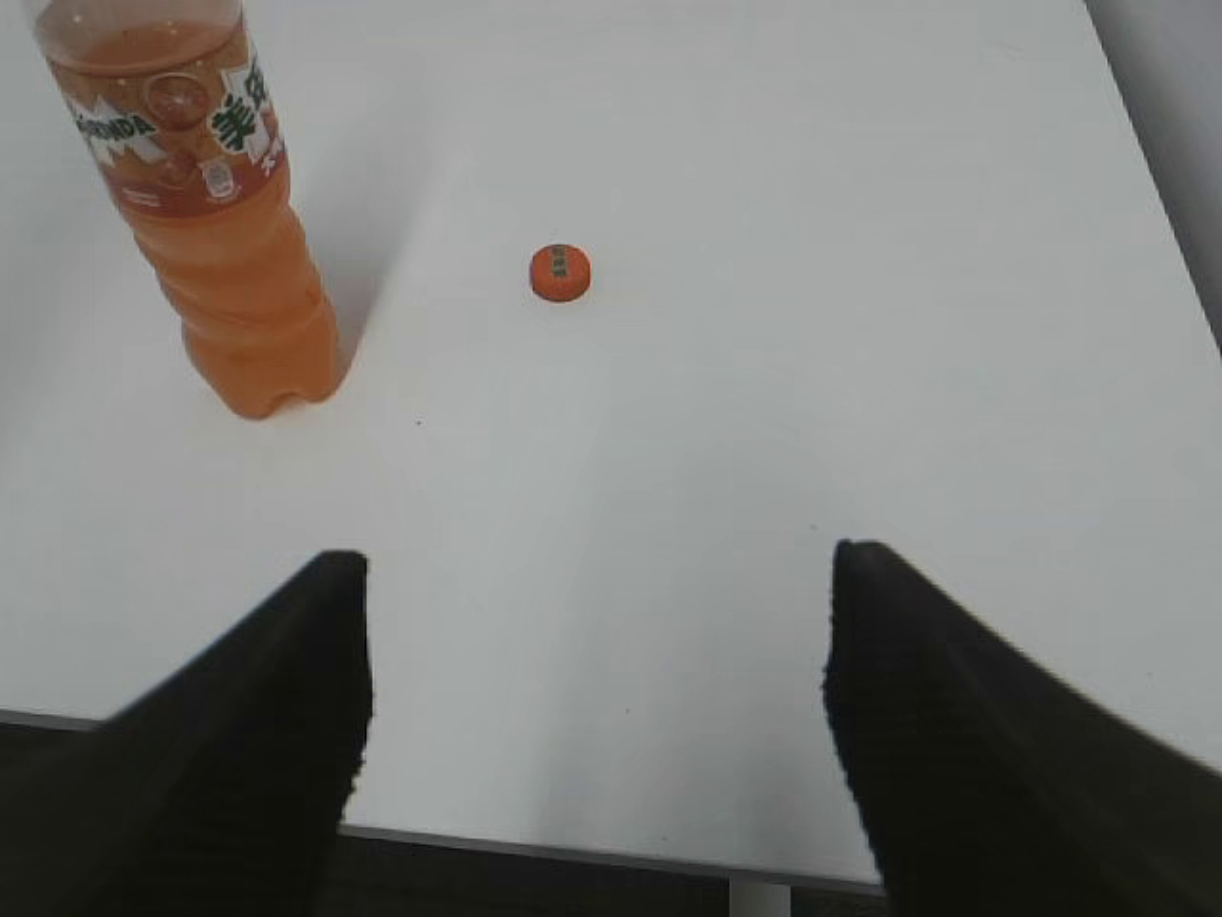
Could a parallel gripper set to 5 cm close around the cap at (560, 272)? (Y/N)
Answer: Y.
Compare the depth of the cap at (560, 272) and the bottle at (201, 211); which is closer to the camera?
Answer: bottle
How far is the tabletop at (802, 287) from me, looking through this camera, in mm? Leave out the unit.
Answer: 475
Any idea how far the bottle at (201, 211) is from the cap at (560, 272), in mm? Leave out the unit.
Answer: 173
